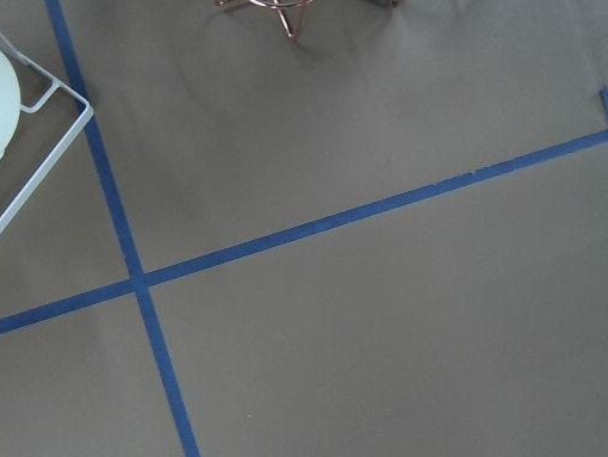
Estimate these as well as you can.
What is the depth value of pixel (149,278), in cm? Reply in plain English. Looking through the camera, pixel (149,278) is about 39.9 cm away.
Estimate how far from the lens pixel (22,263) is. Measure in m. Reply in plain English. In this image, the depth of pixel (22,263) is roughly 0.390 m.
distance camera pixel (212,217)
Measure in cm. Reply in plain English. Relative to the camera, pixel (212,217) sits at a depth of 41.0 cm.
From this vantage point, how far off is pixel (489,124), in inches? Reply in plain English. The camera sees pixel (489,124) at a depth of 17.6 in.
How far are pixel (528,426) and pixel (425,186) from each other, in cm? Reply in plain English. The real-world distance between pixel (528,426) and pixel (425,186) is approximately 20.4 cm.
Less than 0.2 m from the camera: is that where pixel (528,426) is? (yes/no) No.
